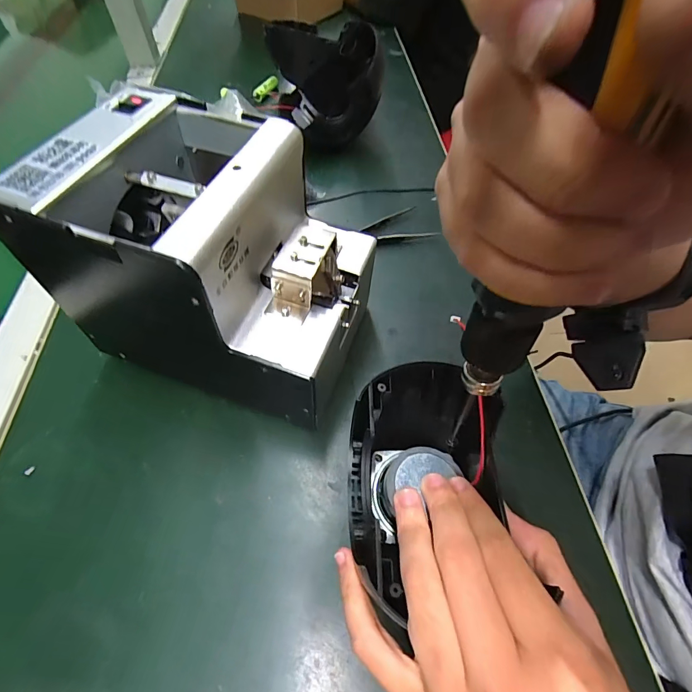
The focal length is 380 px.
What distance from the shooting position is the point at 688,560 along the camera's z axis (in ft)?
0.934

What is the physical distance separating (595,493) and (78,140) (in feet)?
1.674

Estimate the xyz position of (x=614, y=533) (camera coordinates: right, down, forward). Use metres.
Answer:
(0.242, 0.170, 0.350)

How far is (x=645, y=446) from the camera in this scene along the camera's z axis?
0.387 metres

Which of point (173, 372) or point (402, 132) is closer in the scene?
point (173, 372)

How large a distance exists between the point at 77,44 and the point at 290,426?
184.6cm

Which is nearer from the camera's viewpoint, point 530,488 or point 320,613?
point 320,613

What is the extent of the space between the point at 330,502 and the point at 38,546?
180mm

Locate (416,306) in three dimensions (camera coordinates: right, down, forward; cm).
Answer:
(6.1, -3.4, 33.9)

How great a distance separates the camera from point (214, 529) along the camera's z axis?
0.780ft

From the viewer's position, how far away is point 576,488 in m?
0.257

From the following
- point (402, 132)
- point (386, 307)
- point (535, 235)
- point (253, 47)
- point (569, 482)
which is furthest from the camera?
point (253, 47)

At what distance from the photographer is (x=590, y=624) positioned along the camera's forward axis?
0.166m

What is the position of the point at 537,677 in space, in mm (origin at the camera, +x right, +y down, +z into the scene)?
(62, 108, 124)

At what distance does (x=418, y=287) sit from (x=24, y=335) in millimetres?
335

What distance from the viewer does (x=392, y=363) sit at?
30.7 centimetres

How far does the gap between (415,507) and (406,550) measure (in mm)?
24

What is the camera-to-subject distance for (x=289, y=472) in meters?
0.257

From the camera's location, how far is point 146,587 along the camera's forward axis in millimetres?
217

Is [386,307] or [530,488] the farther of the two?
[386,307]

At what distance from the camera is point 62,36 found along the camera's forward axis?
4.417 feet

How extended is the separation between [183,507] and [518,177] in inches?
9.96

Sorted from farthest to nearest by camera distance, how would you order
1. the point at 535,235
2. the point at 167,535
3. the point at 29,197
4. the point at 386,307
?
the point at 386,307, the point at 167,535, the point at 29,197, the point at 535,235
